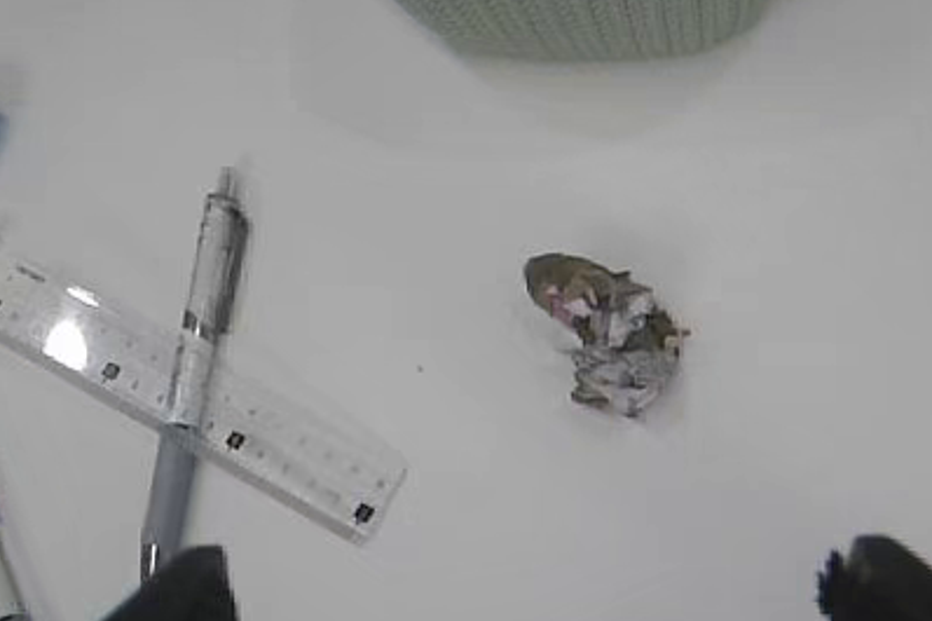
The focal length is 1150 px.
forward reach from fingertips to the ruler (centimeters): 23.4
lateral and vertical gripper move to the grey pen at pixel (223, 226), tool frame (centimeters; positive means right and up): [-10.1, -6.0]
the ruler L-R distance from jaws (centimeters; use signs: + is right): -7.6
